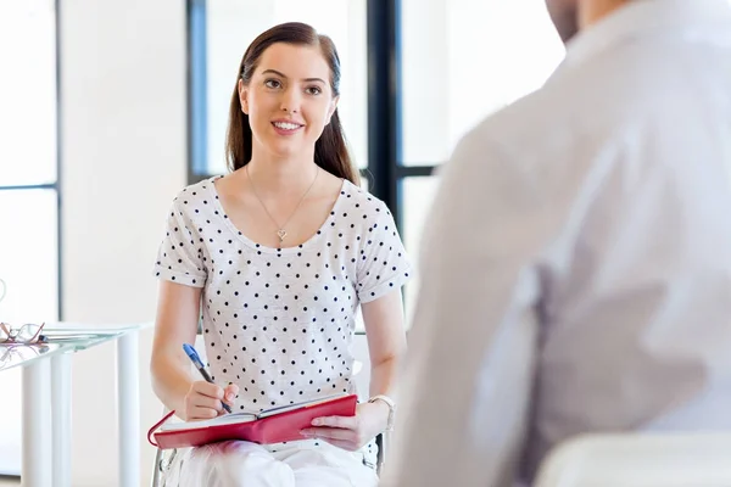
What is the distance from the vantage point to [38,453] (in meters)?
2.20

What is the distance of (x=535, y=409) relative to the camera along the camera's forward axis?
26.4 inches

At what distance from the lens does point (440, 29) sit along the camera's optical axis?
327 centimetres

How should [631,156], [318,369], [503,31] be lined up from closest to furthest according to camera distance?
[631,156], [318,369], [503,31]

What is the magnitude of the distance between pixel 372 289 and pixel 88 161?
2.16m

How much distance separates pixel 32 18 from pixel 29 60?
0.18 m

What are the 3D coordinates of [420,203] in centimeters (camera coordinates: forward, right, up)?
(338, 23, 16)

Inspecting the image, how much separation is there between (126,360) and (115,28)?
1.54m

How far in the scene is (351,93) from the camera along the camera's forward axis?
3365mm

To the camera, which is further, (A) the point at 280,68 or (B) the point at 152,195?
(B) the point at 152,195

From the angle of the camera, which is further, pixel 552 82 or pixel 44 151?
pixel 44 151

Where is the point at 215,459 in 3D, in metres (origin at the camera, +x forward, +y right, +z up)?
(1.47, -0.27, -0.38)

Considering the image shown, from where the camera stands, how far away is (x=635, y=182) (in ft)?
1.98

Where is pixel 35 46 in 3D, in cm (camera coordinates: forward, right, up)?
(365, -145, 87)

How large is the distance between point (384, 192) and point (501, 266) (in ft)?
9.01

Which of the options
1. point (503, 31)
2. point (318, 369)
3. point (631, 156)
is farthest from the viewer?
point (503, 31)

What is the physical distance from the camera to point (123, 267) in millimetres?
3504

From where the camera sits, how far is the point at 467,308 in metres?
0.62

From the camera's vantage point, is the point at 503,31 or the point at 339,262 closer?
the point at 339,262

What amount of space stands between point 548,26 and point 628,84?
2661mm

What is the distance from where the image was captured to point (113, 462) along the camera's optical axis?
3.54 meters

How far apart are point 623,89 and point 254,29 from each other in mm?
2999

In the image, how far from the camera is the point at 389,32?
3297 millimetres
